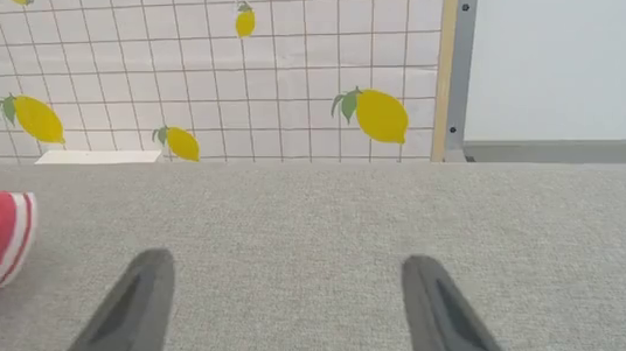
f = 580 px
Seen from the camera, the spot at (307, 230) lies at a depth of 13.3 in.
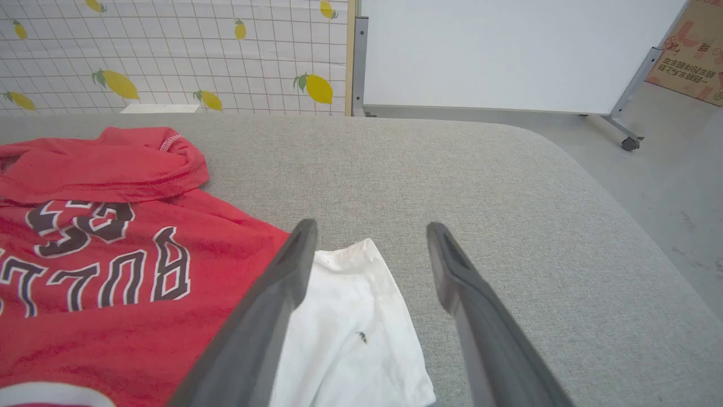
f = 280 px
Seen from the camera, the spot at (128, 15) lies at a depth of 26.4 in.
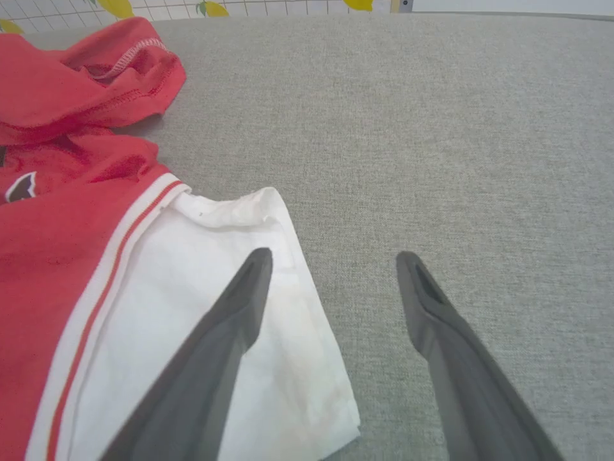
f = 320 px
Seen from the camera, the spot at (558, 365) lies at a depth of 4.8 in.
